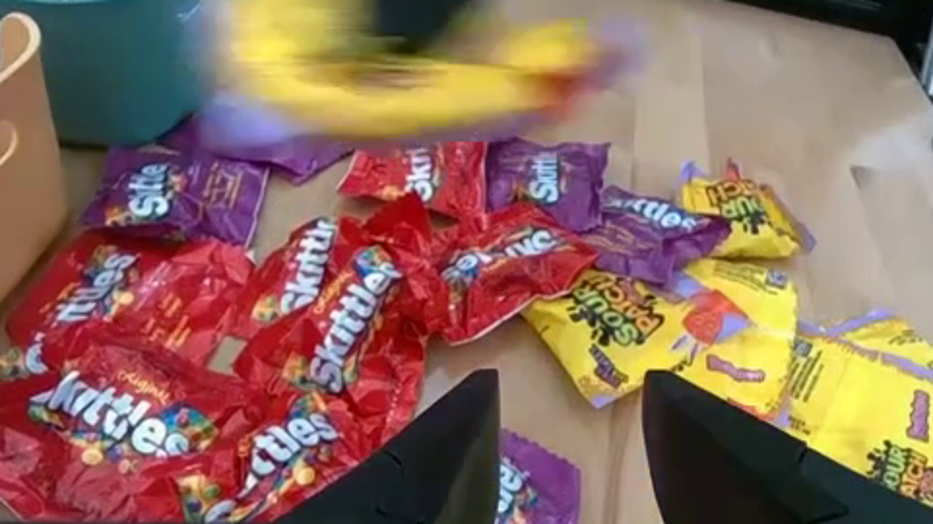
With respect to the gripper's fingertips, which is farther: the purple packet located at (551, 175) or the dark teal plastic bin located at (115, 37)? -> The dark teal plastic bin.
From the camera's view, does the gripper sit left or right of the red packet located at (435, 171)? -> Right.
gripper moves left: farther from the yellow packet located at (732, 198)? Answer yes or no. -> Yes.
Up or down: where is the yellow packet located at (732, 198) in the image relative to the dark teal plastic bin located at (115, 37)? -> Down.
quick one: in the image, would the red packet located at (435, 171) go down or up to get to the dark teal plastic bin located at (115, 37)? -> Up.
